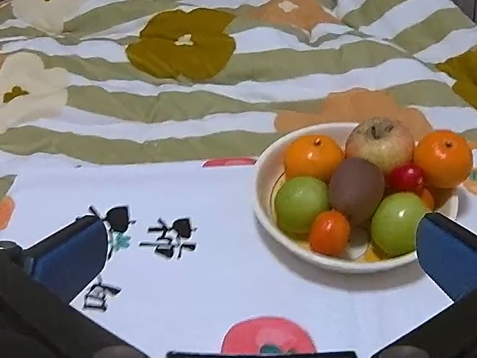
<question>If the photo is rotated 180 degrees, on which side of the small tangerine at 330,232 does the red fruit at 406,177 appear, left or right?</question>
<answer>Left</answer>
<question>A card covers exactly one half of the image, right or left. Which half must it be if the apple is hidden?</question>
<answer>Right</answer>
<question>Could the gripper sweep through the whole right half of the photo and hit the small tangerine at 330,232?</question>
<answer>Yes</answer>
